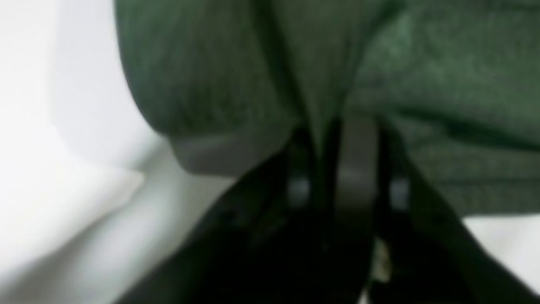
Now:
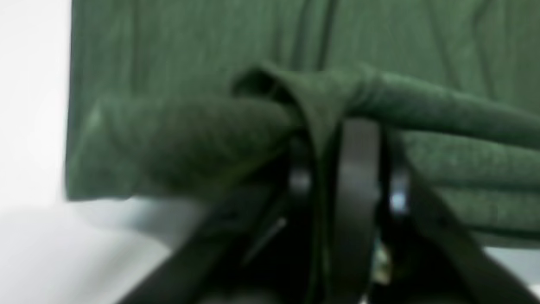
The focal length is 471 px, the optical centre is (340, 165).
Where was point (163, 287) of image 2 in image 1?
on the gripper
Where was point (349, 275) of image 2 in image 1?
on the gripper
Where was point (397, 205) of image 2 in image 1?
on the gripper
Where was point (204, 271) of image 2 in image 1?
on the gripper
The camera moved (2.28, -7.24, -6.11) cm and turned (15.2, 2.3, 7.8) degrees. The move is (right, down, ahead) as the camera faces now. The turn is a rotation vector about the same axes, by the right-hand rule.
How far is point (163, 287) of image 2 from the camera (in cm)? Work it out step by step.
In image 1: it moves with the camera, so can't triangulate
Depth ≈ 7.0 cm
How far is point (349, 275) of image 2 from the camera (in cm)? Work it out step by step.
In image 1: it moves with the camera, so can't triangulate
Depth ≈ 9.9 cm
